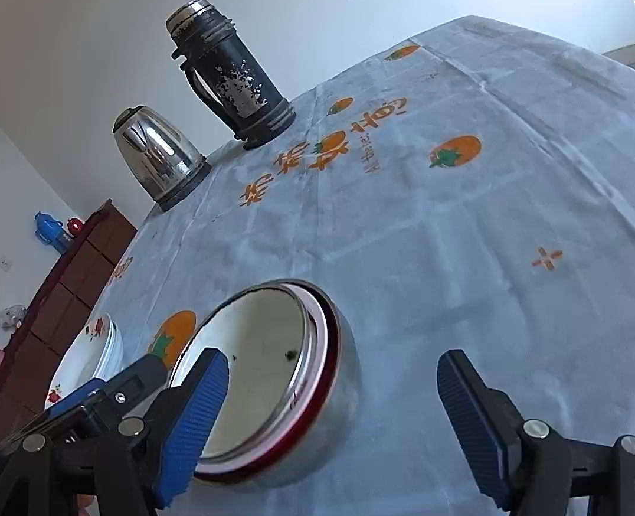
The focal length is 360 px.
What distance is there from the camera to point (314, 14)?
156.3 centimetres

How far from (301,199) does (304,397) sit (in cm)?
30.7

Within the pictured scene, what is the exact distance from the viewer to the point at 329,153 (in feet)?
1.56

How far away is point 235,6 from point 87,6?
0.98m

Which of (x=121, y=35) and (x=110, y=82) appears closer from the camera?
(x=121, y=35)

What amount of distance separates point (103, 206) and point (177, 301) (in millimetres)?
2452

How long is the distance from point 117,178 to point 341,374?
2.67 m

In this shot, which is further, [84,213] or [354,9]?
[84,213]

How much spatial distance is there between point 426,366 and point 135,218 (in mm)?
2786

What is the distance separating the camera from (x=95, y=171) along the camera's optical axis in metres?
2.26

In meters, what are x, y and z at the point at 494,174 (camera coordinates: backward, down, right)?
(-0.268, -0.069, 0.146)

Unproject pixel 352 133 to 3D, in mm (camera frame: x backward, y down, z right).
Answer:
(-480, -172, 48)

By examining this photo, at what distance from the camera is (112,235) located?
92.83 inches

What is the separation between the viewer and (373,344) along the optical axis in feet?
0.74

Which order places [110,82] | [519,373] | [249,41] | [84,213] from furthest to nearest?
[84,213] → [110,82] → [249,41] → [519,373]

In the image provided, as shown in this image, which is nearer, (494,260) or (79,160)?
(494,260)

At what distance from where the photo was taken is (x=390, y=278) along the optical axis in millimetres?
259

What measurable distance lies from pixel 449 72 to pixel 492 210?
32.9 cm

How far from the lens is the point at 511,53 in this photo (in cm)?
40.8

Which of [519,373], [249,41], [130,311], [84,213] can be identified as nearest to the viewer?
[519,373]

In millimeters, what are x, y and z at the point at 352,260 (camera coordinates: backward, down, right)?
(-297, 2, 28)

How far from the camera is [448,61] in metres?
0.49

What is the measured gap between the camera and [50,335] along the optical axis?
1.67m
